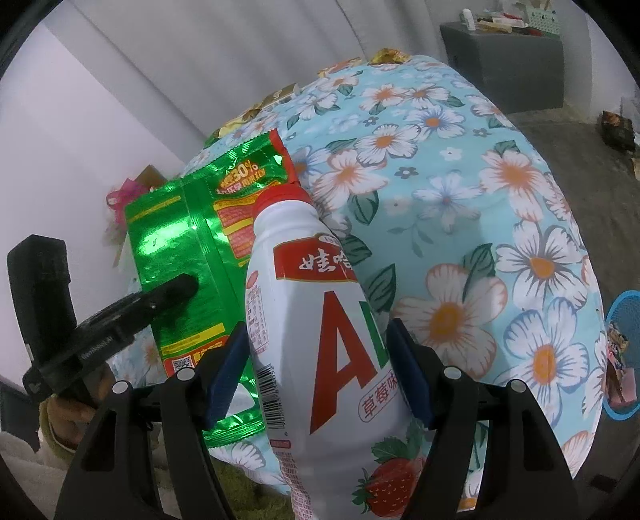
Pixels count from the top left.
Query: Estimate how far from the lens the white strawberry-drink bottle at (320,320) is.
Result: 8.9 centimetres.
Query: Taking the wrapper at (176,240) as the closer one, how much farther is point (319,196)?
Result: 3.9 centimetres.
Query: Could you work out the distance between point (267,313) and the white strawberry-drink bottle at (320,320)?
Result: 2.3 centimetres.
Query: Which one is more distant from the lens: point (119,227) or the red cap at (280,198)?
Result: Point (119,227).
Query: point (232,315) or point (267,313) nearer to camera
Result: Point (267,313).
